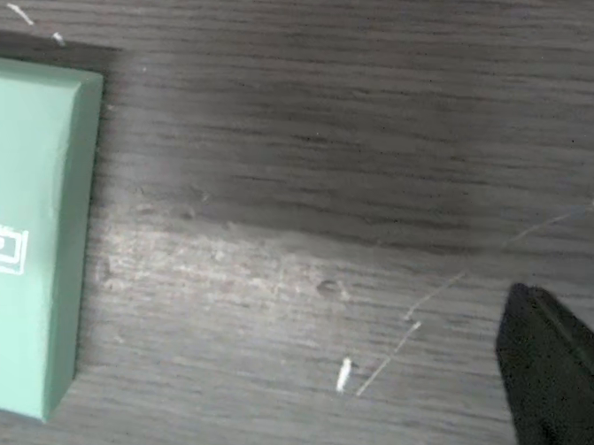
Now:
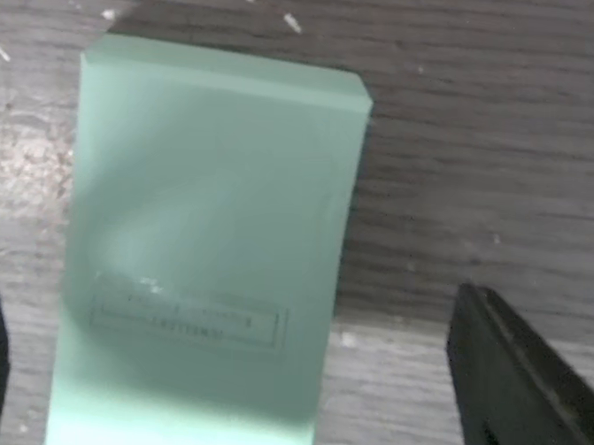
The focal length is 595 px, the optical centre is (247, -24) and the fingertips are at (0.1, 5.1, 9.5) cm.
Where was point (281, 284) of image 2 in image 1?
[21, 215]
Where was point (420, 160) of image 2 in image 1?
[147, 137]
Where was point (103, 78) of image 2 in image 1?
out of view
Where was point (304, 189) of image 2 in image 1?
[36, 150]
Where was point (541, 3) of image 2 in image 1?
[222, 19]
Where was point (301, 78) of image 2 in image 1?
[43, 70]
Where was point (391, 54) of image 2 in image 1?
[124, 59]
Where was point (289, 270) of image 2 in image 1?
[26, 206]
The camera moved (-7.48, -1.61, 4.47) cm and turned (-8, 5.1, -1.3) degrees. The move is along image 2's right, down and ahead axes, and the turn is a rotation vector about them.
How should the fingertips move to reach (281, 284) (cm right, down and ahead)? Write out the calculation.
Match in image 1: (21, 215)
Lens distortion: small
Corrected for the turn = (21, 215) rotated by (8, -5.1, 1.3) degrees = (-35, 125)
Disparity in x = -35 - 281 = -316 px
Pixels from centre = -35 - 247 = -282 px
Depth = (focal length * move right - pixels from centre * move ahead) / disparity = (595 * (-7.48) - (-282) * 4.47) / (-316) = (-4450.6 - (-1260.54)) / (-316) = -3190.06 / (-316) = 10.1 cm
Right of the camera: about 0.6 cm
Down from the camera: about 4.9 cm
Offset = (right, down, depth) - fingertips = (0.6, 4.9, 10.1) - (0.1, 5.1, 9.5) = (0.5, -0.2, 0.6) cm
Between the fingers? maybe
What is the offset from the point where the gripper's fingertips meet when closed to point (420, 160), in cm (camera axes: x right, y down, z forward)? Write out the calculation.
Match in image 1: (147, 137)
Lens distortion: small
Corrected for the turn = (147, 137) rotated by (8, -5.1, 1.3) degrees = (92, 50)
Disparity in x = 92 - 420 = -328 px
Pixels from centre = 92 - 247 = -155 px
Depth = (focal length * move right - pixels from centre * move ahead) / disparity = (595 * (-7.48) - (-155) * 4.47) / (-328) = (-4450.6 - (-692.85)) / (-328) = -3757.75 / (-328) = 11.5 cm
Right of the camera: about 3.4 cm
Down from the camera: about 3.3 cm
Offset = (right, down, depth) - fingertips = (3.4, 3.3, 11.5) - (0.1, 5.1, 9.5) = (3.3, -1.8, 2.0) cm
Between the fingers? no
